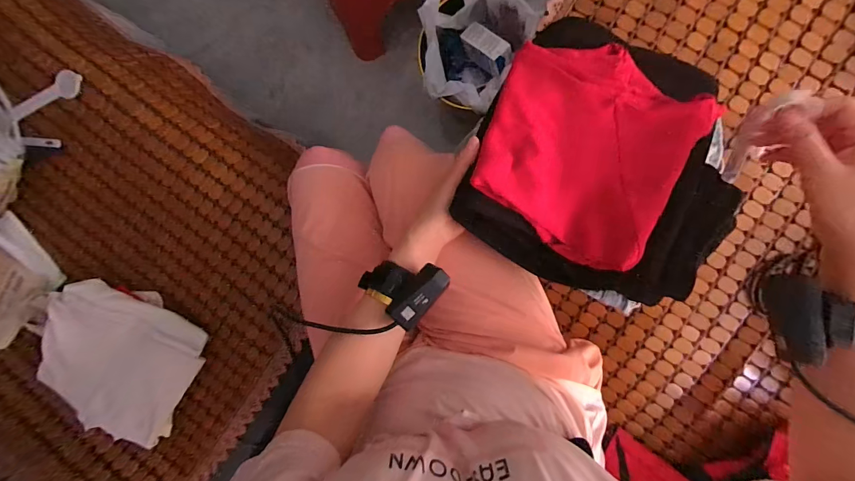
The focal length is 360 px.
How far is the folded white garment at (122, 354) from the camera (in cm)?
54.9
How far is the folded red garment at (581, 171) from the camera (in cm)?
36.6
